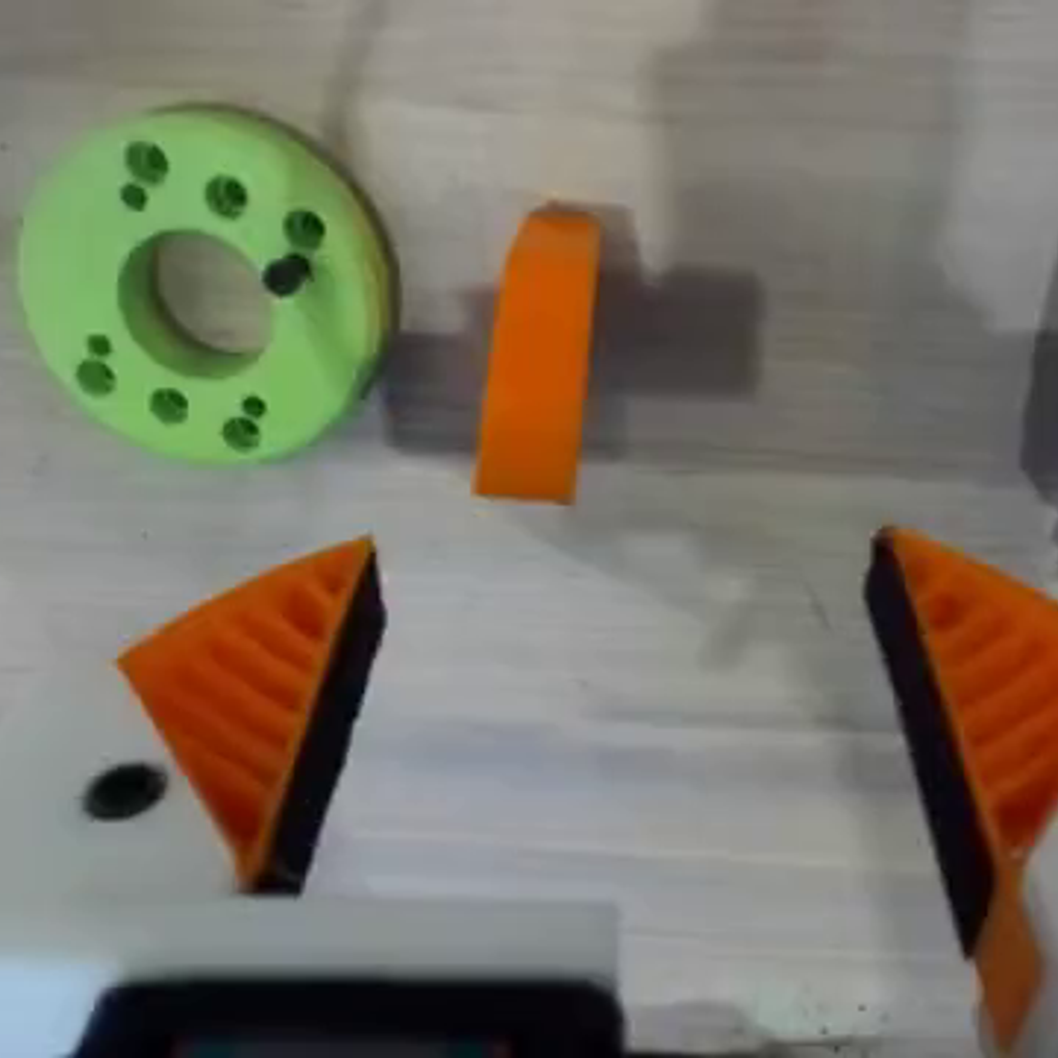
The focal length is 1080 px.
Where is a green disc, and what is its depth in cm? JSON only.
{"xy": [192, 171], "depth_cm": 24.9}
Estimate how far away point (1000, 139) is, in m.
0.261
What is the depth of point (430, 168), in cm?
26.7
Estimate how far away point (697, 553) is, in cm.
31.3
